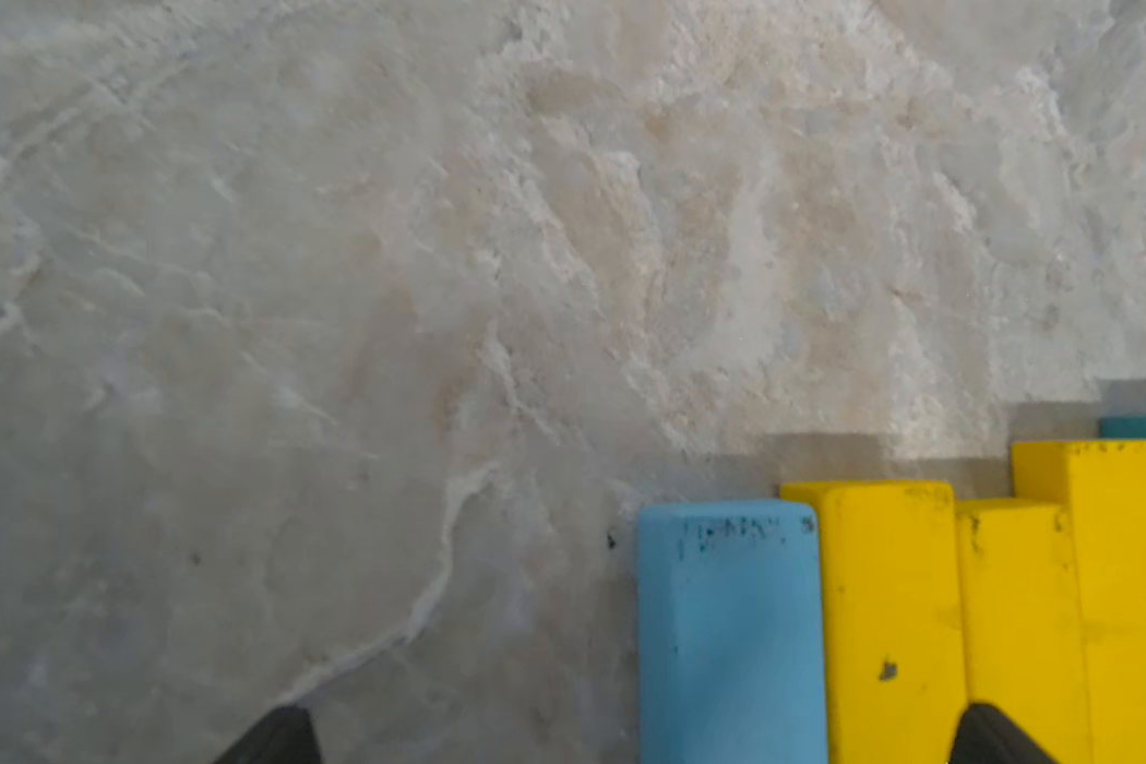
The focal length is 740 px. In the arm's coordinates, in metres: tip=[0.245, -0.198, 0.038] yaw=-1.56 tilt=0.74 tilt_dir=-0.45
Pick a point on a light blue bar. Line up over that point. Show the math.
Light blue bar: pixel (728, 562)
Going straight down, the gripper lands at: (572, 673)
Offset right in the picture: about 0.022 m
Offset up in the picture: about 0.017 m
Picture right, in the arm's axes = (cos(yaw), sin(yaw)) = (cos(-1.56), sin(-1.56)) = (0.011, -1.000)
Picture up, in the arm's axes = (-sin(yaw), cos(yaw)) = (1.000, 0.011)
Move = offset right * picture right + offset up * picture up = 0.022 * (0.011, -1.000) + 0.017 * (1.000, 0.011) = (0.017, -0.022) m
New position = tip + move = (0.245, -0.198) + (0.017, -0.022) = (0.262, -0.220) m
Distance to move = sqrt(0.017^2 + (-0.022)^2) = 0.028 m
Lined up before moving (within 0.02 m)? 0.028 >= 0.02, so no
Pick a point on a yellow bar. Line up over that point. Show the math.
Yellow bar: pixel (1026, 671)
Going straight down, the gripper lands at: (572, 673)
Offset right in the picture: about 0.085 m
Offset up in the picture: about -0.005 m
Picture right, in the arm's axes = (cos(yaw), sin(yaw)) = (cos(-1.56), sin(-1.56)) = (0.011, -1.000)
Picture up, in the arm's axes = (-sin(yaw), cos(yaw)) = (1.000, 0.011)
Move = offset right * picture right + offset up * picture up = 0.085 * (0.011, -1.000) + (-0.005) * (1.000, 0.011) = (-0.004, -0.085) m
New position = tip + move = (0.245, -0.198) + (-0.004, -0.085) = (0.241, -0.283) m
Distance to move = sqrt((-0.004)^2 + (-0.085)^2) = 0.085 m
Lined up before moving (within 0.02 m)? 0.085 >= 0.02, so no
